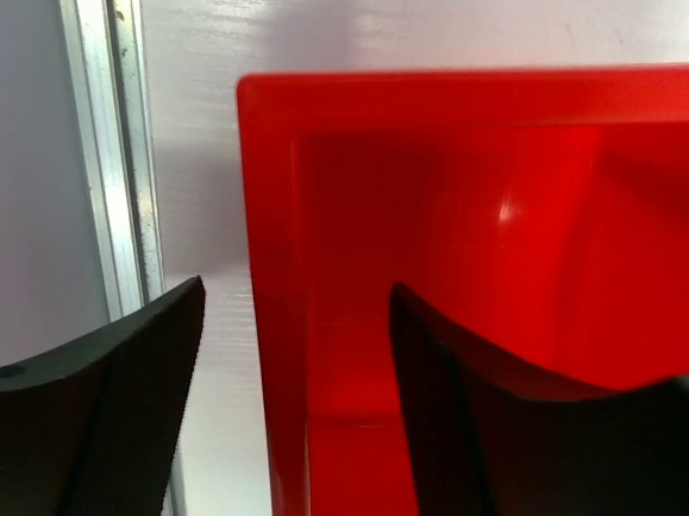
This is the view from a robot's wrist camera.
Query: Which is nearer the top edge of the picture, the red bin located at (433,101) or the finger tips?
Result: the red bin located at (433,101)
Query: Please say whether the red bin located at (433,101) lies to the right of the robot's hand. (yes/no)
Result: yes
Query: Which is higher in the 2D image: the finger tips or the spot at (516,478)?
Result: the finger tips
